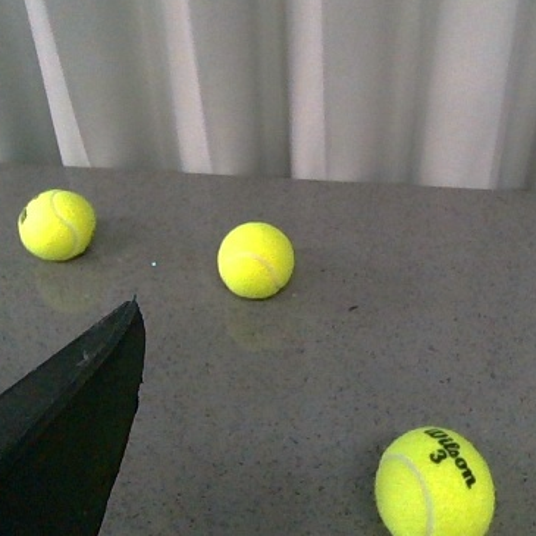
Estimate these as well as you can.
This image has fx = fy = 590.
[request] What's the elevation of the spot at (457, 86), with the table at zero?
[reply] About 12.4 centimetres.
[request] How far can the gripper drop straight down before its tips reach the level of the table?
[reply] About 27.9 centimetres.
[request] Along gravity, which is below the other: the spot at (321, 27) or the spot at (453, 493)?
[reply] The spot at (453, 493).
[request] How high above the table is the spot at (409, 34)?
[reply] About 17.6 centimetres.
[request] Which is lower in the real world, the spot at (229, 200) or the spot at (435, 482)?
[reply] The spot at (229, 200).
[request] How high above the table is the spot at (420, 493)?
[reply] About 6.0 centimetres.
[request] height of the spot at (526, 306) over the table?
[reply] About 0.0 centimetres.
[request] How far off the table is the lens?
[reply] About 34.8 centimetres.
